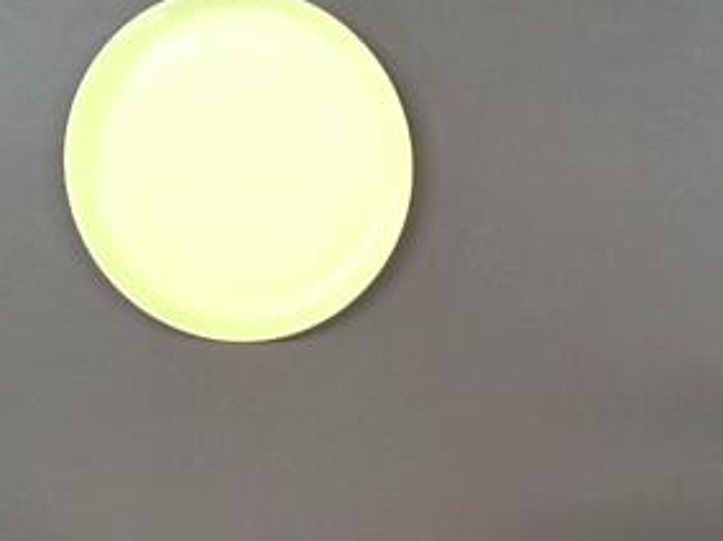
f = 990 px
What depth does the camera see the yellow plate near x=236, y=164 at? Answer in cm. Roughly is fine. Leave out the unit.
55

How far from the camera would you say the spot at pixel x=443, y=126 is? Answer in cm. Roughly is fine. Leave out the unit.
55

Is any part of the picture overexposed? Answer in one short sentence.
Yes, the bright round item looks washed out, with little detail in its middle.

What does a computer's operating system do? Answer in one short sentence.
It manages the computer's hardware and lets other programs run on it.

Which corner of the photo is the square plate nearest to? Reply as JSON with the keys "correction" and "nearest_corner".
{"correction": "The plate is round, not square.", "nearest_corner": "top left"}

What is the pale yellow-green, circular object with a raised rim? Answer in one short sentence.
It looks like a plate.

